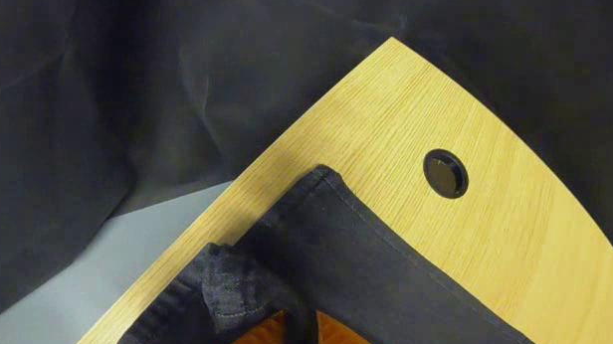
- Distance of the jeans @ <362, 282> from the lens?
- around 8.5 in
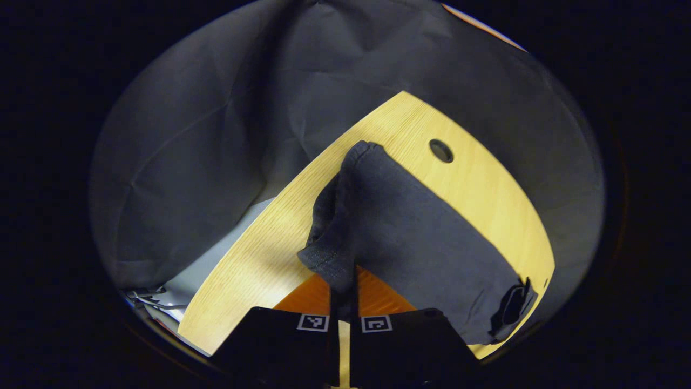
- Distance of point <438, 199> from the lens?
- around 9.0 in
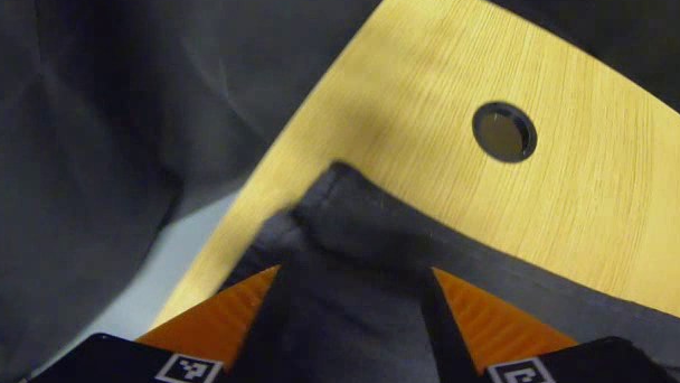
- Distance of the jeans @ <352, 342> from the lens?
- around 7.5 in
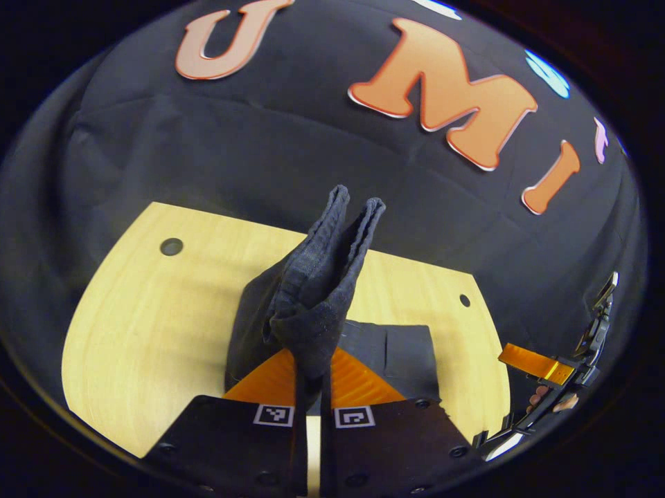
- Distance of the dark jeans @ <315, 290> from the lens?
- around 4.9 in
